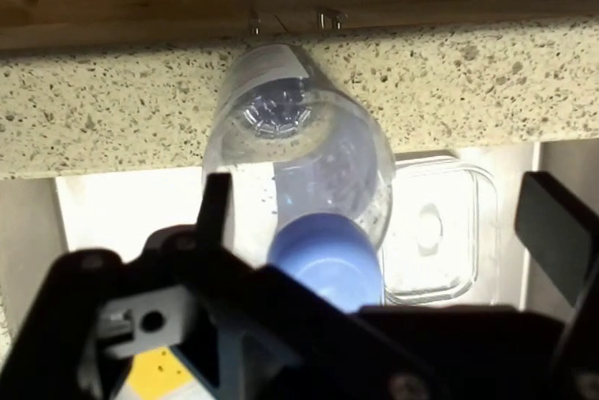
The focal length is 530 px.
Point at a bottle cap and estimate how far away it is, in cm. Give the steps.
Location: (327, 257)
Edges: (284, 226), (383, 288)
Span in the image = √((383 − 284)² + (288 − 226)²) = 117 px
Real span ≈ 3.2 cm
Distance = focal length × real span / span in the image = 530 × 3.2 / 117 = 14.5 cm
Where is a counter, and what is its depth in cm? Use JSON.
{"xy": [500, 80], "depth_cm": 39.2}
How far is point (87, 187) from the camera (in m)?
0.527
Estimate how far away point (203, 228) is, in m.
0.125
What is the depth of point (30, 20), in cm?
119.8
